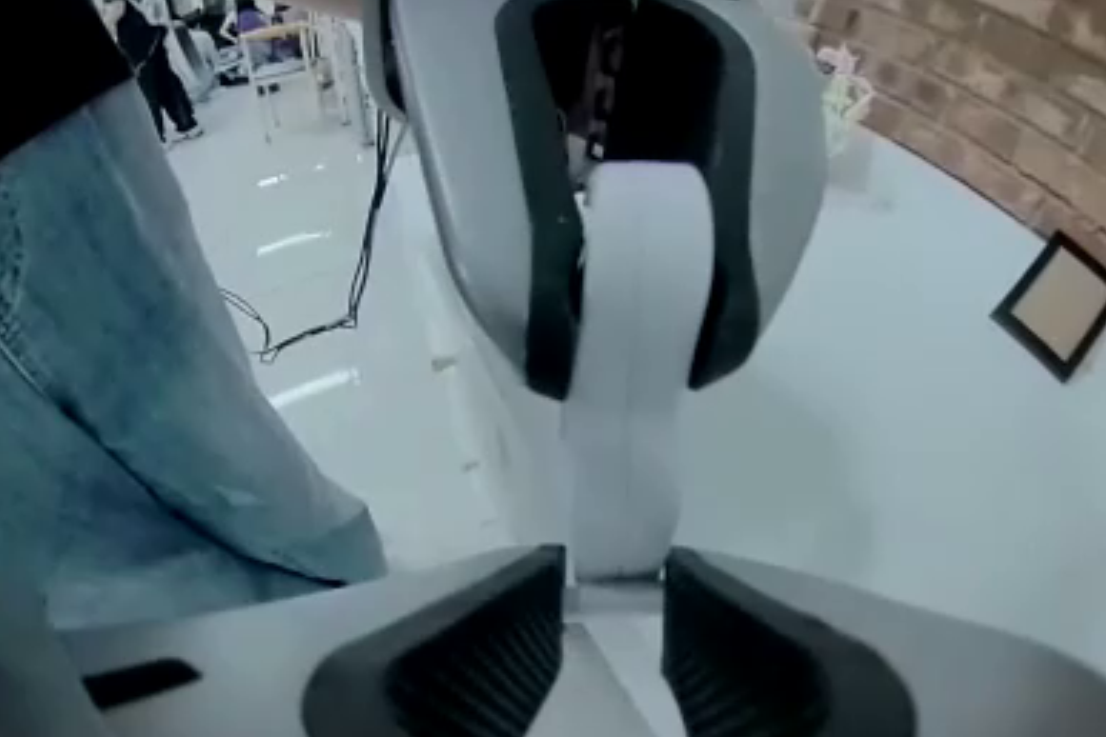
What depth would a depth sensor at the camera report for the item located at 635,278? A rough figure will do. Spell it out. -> Three inches
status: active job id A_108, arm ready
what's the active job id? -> the active job id is A_108.
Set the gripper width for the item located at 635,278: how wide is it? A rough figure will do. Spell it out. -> One inch
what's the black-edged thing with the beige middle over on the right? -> it looks like a small picture frame with a black border.
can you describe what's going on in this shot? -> a gripper with dark ribbed fingers is at the bottom of the view, with a rounded white and grey piece of equipment right in front of it over a white surface. someone in blue jeans stands on the left, with cables, a chair and another person on the shiny floor behind. a brick-patterned wall is in the top right.
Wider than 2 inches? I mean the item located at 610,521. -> No
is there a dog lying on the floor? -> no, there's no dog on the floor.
